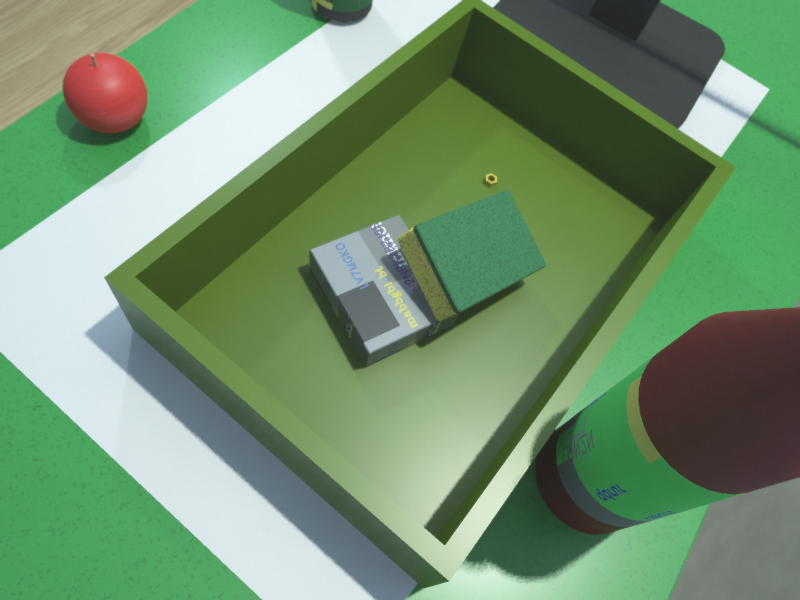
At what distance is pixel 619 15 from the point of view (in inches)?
24.94

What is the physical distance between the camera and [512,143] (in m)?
0.566

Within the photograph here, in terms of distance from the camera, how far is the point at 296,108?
21.74 inches

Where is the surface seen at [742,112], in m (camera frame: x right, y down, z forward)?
(0.342, -0.187, 0.633)

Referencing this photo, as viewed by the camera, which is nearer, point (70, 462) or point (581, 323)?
point (70, 462)

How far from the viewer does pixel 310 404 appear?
432mm

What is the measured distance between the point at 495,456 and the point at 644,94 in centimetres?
39.1

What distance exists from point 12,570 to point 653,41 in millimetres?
700

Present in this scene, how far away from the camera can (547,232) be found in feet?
1.728

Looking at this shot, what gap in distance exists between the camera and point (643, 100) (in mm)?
606

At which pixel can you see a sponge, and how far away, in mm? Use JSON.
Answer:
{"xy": [471, 253], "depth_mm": 437}

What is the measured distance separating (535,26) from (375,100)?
0.784 feet

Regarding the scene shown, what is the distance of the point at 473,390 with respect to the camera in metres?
0.453

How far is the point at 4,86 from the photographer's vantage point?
4.885 ft

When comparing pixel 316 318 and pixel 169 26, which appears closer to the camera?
pixel 316 318

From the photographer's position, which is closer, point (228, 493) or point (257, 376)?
point (228, 493)

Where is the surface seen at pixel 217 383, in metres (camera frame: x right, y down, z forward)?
(-0.107, 0.049, 0.370)

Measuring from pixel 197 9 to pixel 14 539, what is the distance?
0.467 meters
